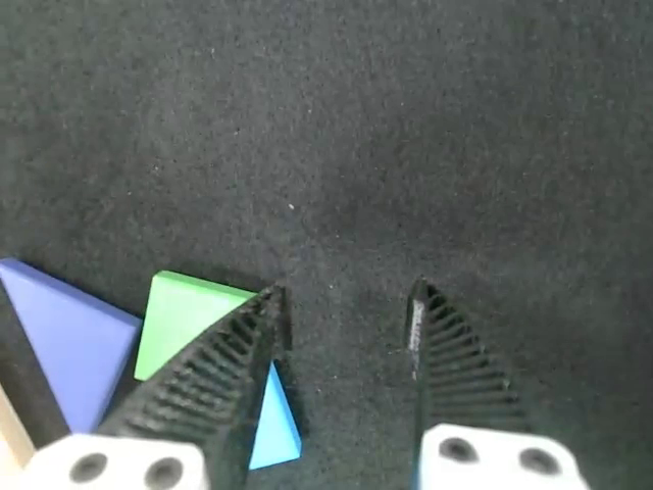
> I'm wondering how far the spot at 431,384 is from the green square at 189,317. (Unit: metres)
around 0.082 m
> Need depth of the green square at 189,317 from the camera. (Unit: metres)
around 0.141 m
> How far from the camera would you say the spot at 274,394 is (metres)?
around 0.145 m
